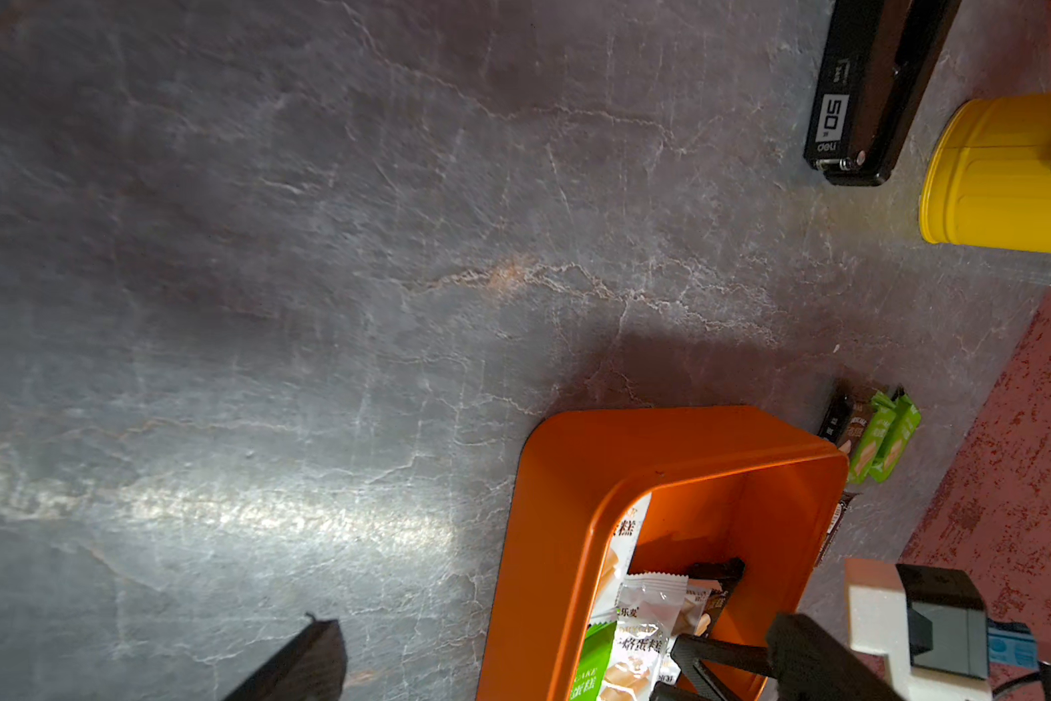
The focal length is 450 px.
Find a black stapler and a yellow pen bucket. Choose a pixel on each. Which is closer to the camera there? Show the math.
Black stapler: at (874, 83), depth ≈ 21.0 cm
Yellow pen bucket: at (1045, 182), depth ≈ 26.3 cm
Comparison: 21.0 < 26.3
Answer: black stapler
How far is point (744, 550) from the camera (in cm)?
31.5
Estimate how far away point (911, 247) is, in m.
0.340
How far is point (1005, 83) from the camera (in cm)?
33.5
